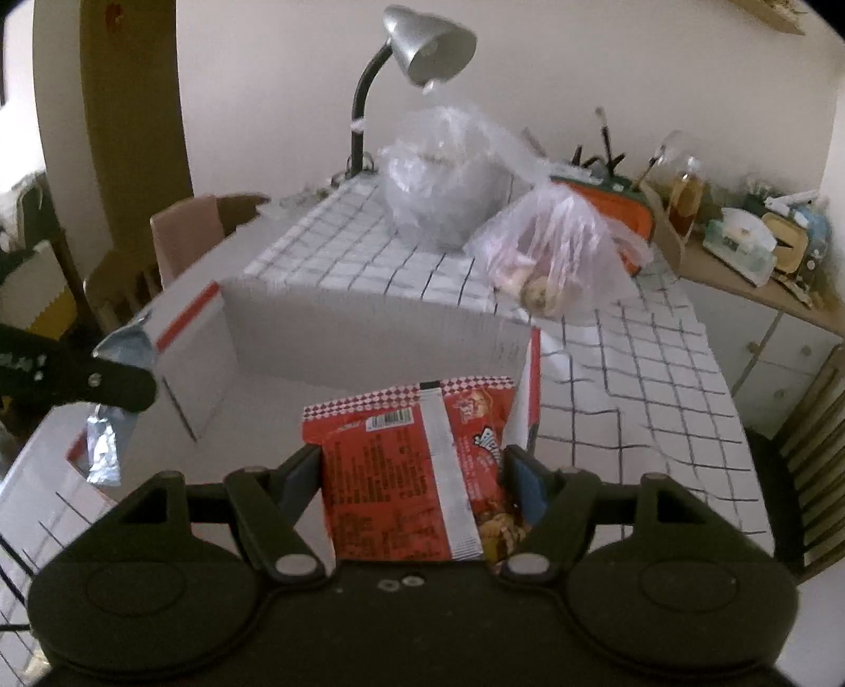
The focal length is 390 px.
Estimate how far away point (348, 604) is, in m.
0.048
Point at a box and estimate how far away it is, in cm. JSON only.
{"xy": [253, 351], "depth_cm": 36.1}
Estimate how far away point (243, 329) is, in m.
0.346
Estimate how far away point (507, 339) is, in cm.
29.4
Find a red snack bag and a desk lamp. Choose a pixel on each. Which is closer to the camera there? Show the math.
Red snack bag: pixel (412, 458), depth ≈ 12.6 cm
Desk lamp: pixel (432, 48), depth ≈ 47.2 cm
Compare the depths: 12.6 < 47.2
Answer: red snack bag
